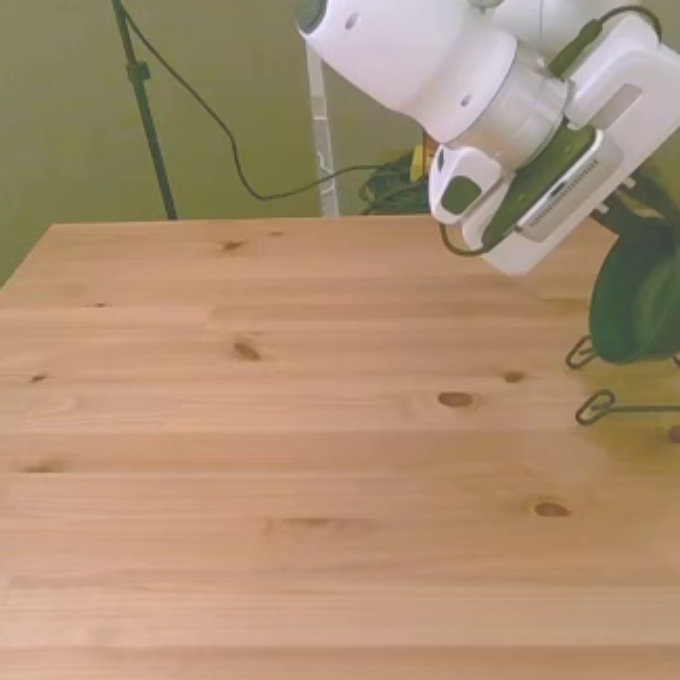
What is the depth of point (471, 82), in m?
0.517
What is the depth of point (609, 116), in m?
0.555
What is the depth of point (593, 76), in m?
0.536
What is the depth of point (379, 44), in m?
0.496
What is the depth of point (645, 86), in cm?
54.0
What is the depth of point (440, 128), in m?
0.539
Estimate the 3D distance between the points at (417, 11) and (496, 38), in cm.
6.0
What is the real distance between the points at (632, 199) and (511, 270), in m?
0.104
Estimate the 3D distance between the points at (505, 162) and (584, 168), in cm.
6.6
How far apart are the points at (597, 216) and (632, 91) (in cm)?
10.2
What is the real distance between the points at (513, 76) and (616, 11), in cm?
7.8
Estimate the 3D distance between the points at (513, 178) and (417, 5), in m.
0.144
